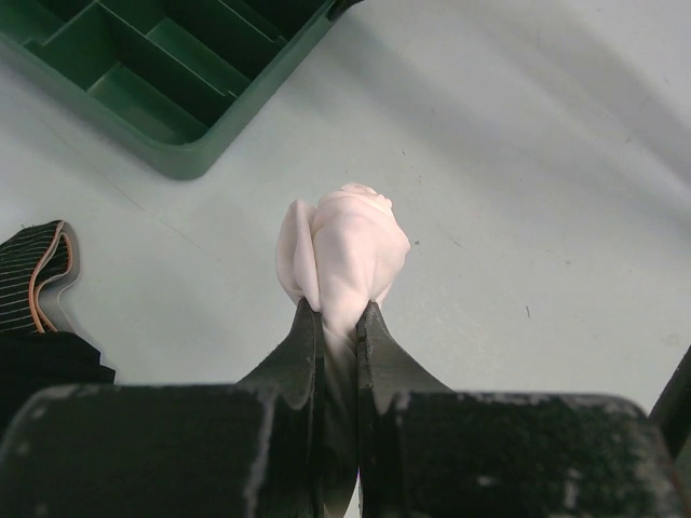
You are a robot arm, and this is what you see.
Of point (614, 289) and point (623, 32), the one nearer the lens is point (614, 289).
In the real scene, point (149, 79) and point (272, 153) are separated by 11.7 cm, point to point.
The distance from the camera to point (590, 31) comes out to 46.4 cm.
The estimated depth of point (272, 153) from the camera is 35.9 cm.
The distance between the lens and point (149, 79) is 34.6 cm.
The vector from point (385, 336) to point (623, 32) has a length of 54.8 cm.
Along the camera's viewing axis, point (639, 378) is 36.8 cm out.
